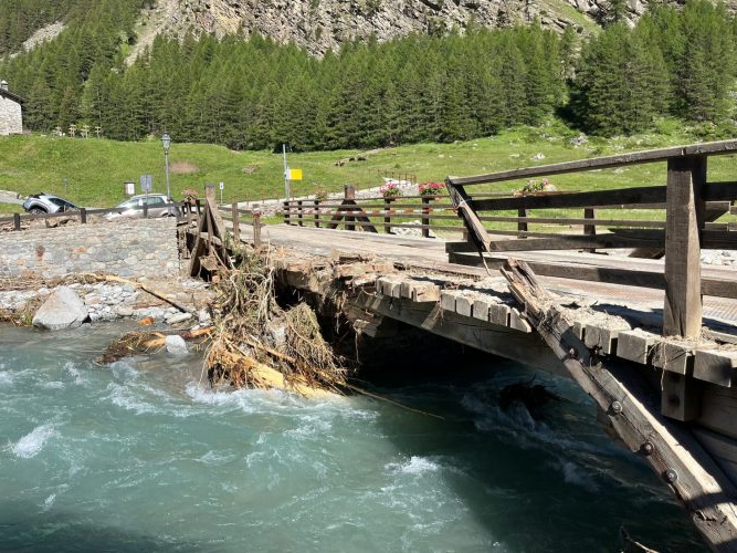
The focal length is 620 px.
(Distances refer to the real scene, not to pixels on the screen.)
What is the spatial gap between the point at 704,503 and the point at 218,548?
4.56 m

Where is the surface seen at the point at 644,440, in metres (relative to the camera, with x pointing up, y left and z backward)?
(-1.13, -1.90, -4.27)

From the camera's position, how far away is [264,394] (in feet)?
34.4

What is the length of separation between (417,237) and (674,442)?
13.1 meters

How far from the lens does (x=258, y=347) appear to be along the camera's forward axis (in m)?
11.1

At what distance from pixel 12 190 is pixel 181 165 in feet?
49.3

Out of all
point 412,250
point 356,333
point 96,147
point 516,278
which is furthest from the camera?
point 96,147

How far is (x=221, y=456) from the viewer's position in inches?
329

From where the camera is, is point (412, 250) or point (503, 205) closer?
point (503, 205)

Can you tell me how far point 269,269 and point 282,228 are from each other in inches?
403

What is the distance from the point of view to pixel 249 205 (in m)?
36.3

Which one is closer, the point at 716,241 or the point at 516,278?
the point at 716,241

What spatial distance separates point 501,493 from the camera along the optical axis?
23.7 feet

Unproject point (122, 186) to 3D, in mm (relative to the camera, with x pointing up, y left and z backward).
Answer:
(7112, 19465, -48596)

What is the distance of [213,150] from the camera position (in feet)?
212

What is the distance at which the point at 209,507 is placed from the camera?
7067 mm

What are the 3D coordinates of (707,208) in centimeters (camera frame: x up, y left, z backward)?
(63, -314, -572)

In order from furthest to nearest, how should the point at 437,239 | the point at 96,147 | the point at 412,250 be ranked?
1. the point at 96,147
2. the point at 437,239
3. the point at 412,250

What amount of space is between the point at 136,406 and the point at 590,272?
26.2 feet

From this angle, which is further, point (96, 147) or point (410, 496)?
point (96, 147)

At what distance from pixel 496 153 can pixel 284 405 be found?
59.2 meters

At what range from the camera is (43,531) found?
6.63m

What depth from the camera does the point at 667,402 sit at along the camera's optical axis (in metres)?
4.18
